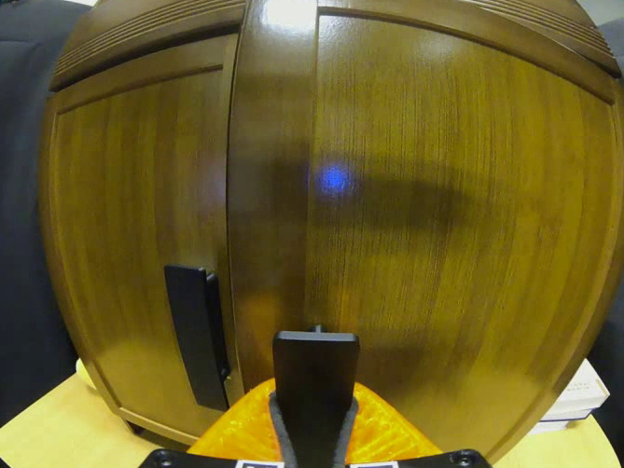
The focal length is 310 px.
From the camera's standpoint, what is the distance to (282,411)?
9.8 centimetres

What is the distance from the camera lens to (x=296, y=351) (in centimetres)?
10.1

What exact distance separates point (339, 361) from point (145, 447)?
475 mm

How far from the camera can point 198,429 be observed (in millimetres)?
248

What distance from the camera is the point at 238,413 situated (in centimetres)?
9.4

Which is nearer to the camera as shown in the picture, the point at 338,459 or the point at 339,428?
the point at 338,459

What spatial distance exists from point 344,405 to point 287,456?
0.04 metres

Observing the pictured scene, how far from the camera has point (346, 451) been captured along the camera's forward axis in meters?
0.07

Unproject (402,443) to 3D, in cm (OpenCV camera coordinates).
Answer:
(3.0, 7.7, 7.1)

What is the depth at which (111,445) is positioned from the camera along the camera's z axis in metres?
0.28

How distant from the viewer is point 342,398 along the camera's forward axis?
0.10 meters

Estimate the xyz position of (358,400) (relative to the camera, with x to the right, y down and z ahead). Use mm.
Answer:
(20, 79, 107)

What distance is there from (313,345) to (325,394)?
0.99 inches

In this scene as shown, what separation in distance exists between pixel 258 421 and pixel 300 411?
19mm

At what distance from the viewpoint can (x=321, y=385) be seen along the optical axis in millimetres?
100

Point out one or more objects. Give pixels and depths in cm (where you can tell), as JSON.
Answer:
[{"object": "handle", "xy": [314, 378], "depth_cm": 10.1}, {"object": "door panel", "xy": [452, 220]}]
